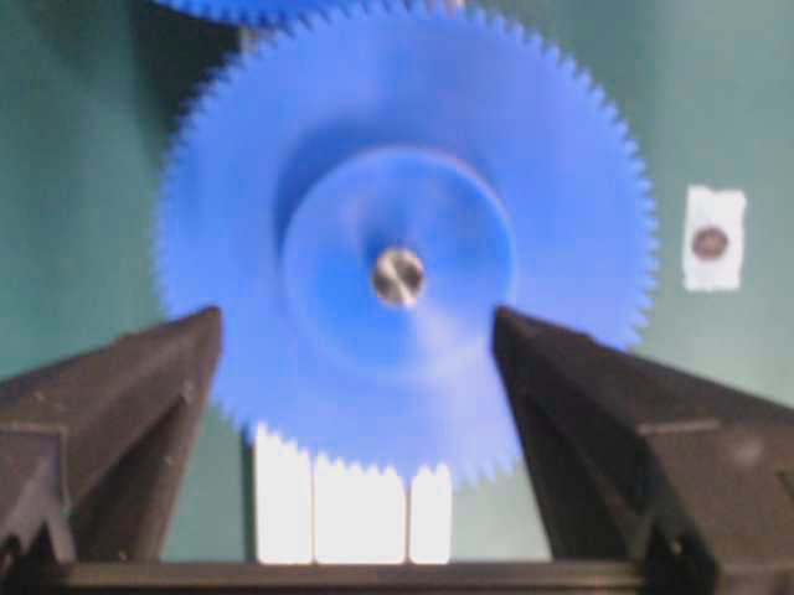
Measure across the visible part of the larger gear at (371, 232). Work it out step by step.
Actual span ≈ 12.4 cm
Edges: (163, 202), (650, 274)
Span in the image = √((650 - 163)² + (274 - 202)²) = 492 px
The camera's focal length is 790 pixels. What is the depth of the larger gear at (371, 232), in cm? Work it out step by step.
Depth = focal length · actual span / span in the image = 790 · 12.4 / 492 = 19.9 cm
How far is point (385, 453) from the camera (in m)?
0.213
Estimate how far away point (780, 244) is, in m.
0.247
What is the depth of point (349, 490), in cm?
24.7
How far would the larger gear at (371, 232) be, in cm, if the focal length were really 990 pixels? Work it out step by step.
Depth = focal length · actual span / span in the image = 990 · 12.4 / 492 = 25.0 cm
